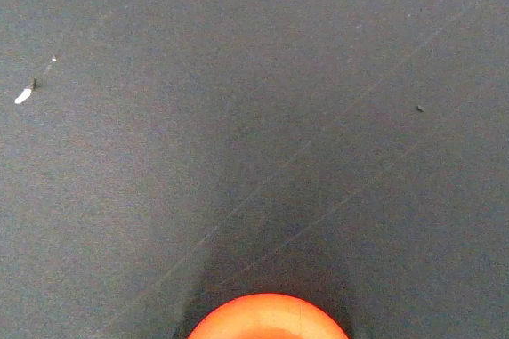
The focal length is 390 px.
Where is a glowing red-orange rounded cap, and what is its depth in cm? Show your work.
Pixel: (267, 331)
Edge pixels: (193, 331), (343, 331)
Size in pixels = 343 - 193 = 150 px
Real size ~ 3.7 cm
Distance from the camera = focal length * real size / size in pixels = 390 * 3.7 / 150 = 9.6 cm
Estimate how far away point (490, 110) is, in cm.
11.5
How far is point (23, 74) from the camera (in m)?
0.116
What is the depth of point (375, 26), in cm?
11.7
